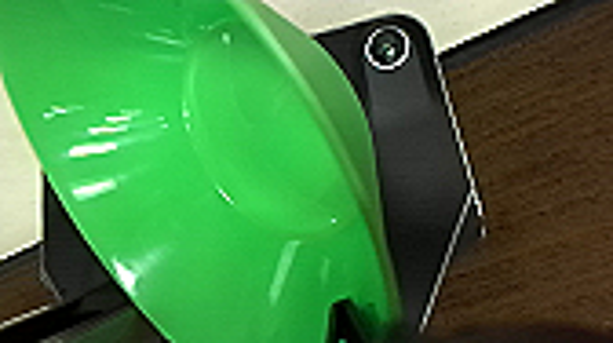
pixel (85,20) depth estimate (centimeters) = 16.6
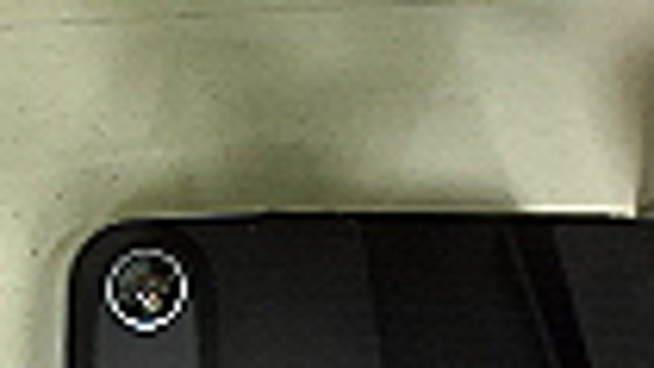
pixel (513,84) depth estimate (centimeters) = 98.4
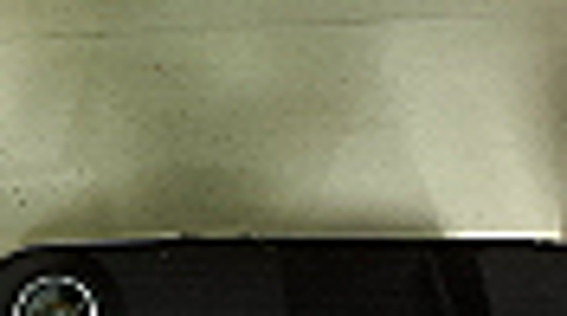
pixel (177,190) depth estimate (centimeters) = 78.4
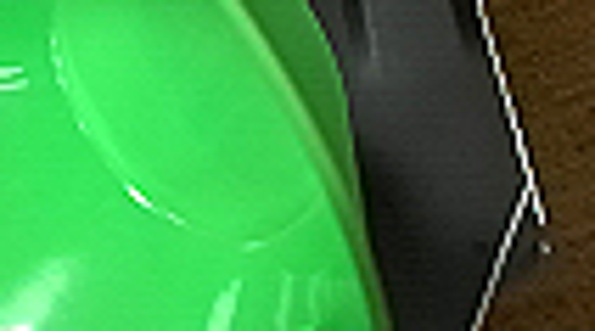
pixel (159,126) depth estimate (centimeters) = 17.8
